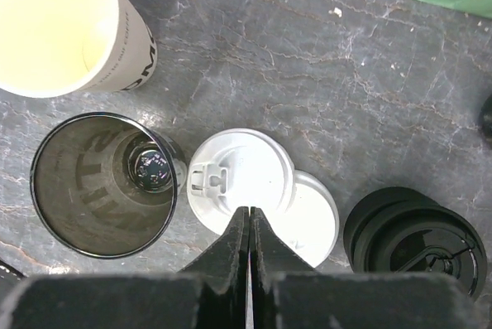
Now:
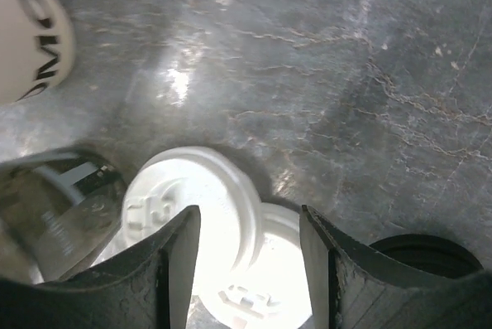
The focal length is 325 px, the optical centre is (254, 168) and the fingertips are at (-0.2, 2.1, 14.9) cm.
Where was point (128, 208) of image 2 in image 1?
[192, 173]
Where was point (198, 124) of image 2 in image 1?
[244, 114]
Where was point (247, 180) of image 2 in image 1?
[282, 148]
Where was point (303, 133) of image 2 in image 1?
[315, 118]
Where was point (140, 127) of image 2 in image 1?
[200, 117]
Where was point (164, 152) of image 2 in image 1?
[221, 132]
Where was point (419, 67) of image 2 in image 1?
[383, 76]
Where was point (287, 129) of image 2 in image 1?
[305, 116]
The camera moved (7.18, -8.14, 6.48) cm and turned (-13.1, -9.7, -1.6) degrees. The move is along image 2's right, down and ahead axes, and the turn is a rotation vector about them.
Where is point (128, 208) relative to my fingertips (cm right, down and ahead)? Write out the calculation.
In image 1: (192, 173)
Lens distortion: small
Corrected for the turn = (192, 173) rotated by (13.1, 9.7, 1.6) degrees = (248, 97)
Disparity in x = 248 − 128 = 120 px
Pixels from centre = 248 − 254 = -6 px
Depth = (focal length × move right − pixels from centre × move ahead) ÷ disparity = (325 × 7.18 − (-6) × 6.48) ÷ 120 = (2333.5 − (-38.88)) ÷ 120 = 2372.38 ÷ 120 = 19.8 cm
Right of the camera = (x − centre x) × depth ÷ focal length = (128 − 254) × 19.8 ÷ 325 = -7.7 cm
Down from the camera = (y − centre y) × depth ÷ focal length = (208 − 168) × 19.8 ÷ 325 = 2.4 cm
From the fingertips = (right, down, depth) − fingertips = (-7.7, 2.4, 19.8) − (-0.2, 2.1, 14.9) = (-7.5, 0.3, 4.9) cm
If I closed now, would that point be between the fingertips? no
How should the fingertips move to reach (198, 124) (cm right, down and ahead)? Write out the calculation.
In image 1: (244, 114)
Lens distortion: small
Corrected for the turn = (244, 114) rotated by (13.1, 9.7, 1.6) degrees = (304, 33)
Disparity in x = 304 − 198 = 106 px
Pixels from centre = 304 − 254 = 50 px
Depth = (focal length × move right − pixels from centre × move ahead) ÷ disparity = (325 × 7.18 − 50 × 6.48) ÷ 106 = (2333.5 − 324) ÷ 106 = 2009.5 ÷ 106 = 19.0 cm
Right of the camera = (x − centre x) × depth ÷ focal length = (198 − 254) × 19.0 ÷ 325 = -3.3 cm
Down from the camera = (y − centre y) × depth ÷ focal length = (124 − 168) × 19.0 ÷ 325 = -2.6 cm
From the fingertips = (right, down, depth) − fingertips = (-3.3, -2.6, 19.0) − (-0.2, 2.1, 14.9) = (-3.1, -4.7, 4.1) cm
If I closed now, would that point be between the fingertips? no
